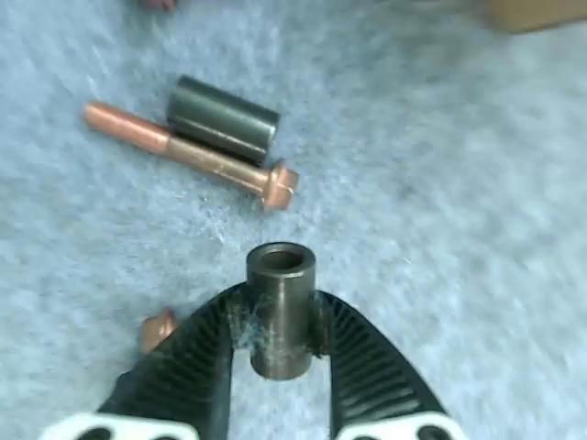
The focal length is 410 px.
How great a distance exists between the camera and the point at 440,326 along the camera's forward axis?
0.564 ft

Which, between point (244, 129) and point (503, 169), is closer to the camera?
point (244, 129)

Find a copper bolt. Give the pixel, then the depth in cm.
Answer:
(187, 151), 13.7 cm

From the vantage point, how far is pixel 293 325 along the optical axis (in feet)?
0.352

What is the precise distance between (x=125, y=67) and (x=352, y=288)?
114mm

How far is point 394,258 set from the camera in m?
0.162

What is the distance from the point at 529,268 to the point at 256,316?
117 millimetres

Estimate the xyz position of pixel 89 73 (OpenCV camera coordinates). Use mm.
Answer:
(-71, -48, 137)

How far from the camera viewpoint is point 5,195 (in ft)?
0.491

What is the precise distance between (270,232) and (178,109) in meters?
0.055

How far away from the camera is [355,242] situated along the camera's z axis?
15.9 cm

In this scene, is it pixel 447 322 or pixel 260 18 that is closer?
pixel 260 18

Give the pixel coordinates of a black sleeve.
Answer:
(280, 267)

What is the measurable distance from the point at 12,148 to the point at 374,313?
0.147 m

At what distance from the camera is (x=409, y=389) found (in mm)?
86

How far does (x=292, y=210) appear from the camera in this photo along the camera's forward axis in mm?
154

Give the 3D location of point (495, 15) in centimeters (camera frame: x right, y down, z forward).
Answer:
(6.1, -6.6, 13.3)

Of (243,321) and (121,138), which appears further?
(121,138)

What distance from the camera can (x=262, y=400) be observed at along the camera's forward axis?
180 millimetres
